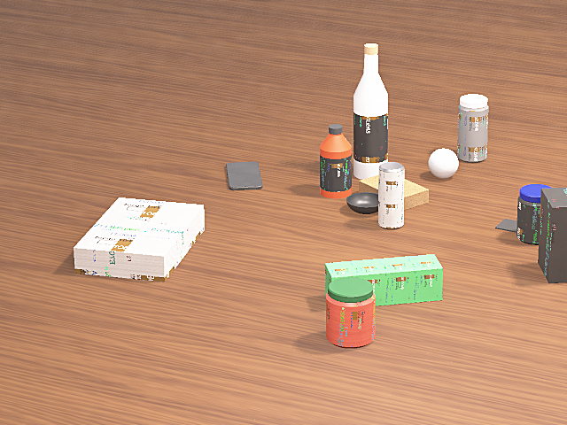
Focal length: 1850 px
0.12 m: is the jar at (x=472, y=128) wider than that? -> No.
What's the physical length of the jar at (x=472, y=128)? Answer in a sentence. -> The true length of the jar at (x=472, y=128), not its pixel size, is 0.15 m.
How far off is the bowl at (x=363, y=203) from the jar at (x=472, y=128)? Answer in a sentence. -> The bowl at (x=363, y=203) lies at a distance from the jar at (x=472, y=128) of about 0.36 m.
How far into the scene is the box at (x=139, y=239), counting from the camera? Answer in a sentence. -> The distance between the camera and the box at (x=139, y=239) comes out to 3.67 m.
